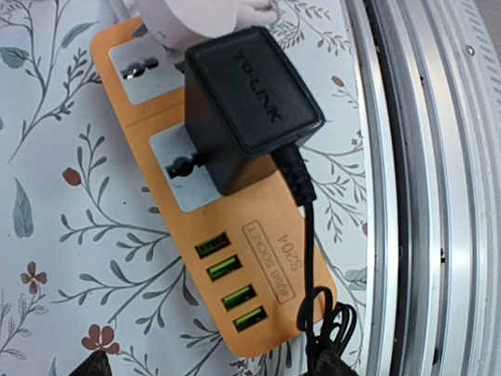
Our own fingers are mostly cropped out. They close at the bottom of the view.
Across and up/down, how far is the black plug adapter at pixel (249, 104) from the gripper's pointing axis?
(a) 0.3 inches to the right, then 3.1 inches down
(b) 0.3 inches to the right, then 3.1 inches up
(b)
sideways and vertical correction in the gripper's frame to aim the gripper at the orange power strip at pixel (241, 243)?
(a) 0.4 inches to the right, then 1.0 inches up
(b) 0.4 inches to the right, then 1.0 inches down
(a)
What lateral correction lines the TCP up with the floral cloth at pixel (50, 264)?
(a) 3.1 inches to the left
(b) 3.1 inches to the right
(a)
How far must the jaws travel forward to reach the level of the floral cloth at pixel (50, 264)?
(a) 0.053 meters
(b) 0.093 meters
(a)
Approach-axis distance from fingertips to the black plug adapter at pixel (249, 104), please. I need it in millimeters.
17 millimeters
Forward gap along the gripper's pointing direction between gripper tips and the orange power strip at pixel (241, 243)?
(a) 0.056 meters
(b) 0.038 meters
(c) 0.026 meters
(b)
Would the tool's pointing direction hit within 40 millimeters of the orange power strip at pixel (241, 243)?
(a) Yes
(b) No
(a)
